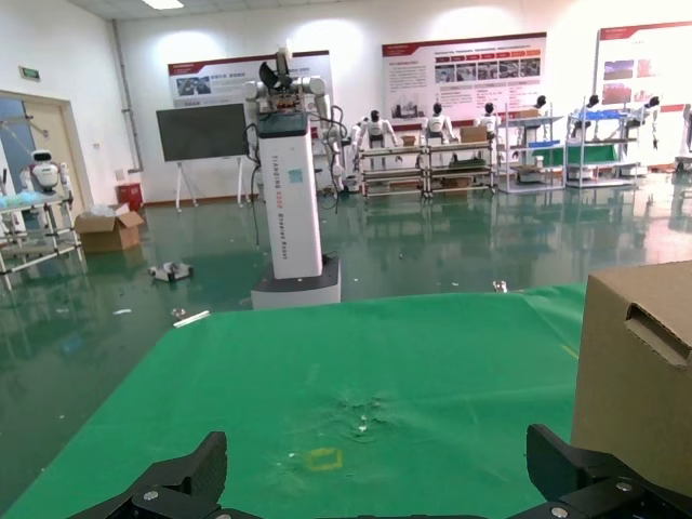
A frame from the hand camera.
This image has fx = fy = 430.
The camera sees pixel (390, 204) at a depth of 581 cm.
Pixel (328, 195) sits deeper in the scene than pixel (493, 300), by 558 cm.
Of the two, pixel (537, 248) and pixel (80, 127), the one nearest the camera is pixel (537, 248).
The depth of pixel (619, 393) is 28 cm.
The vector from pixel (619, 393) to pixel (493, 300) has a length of 50 cm.
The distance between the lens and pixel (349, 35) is 600 cm.
